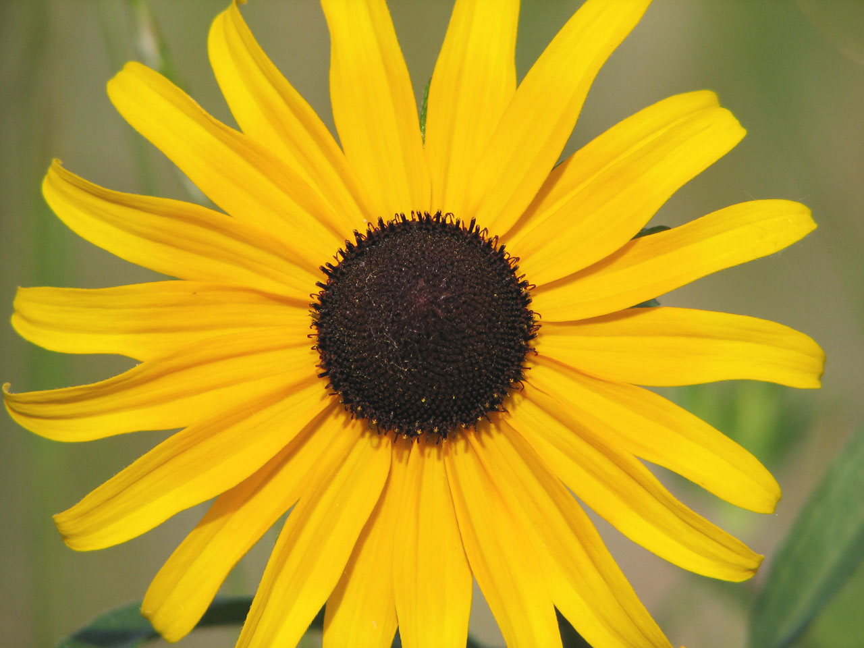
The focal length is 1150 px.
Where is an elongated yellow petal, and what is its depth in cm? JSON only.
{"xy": [147, 317], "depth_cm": 9.4}
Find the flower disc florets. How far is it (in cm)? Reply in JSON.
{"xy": [422, 324], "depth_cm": 9.1}
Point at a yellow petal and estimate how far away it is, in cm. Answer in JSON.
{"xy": [169, 388], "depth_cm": 9.3}
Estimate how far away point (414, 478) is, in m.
0.096
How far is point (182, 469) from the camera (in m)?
0.092
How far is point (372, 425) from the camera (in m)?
0.096
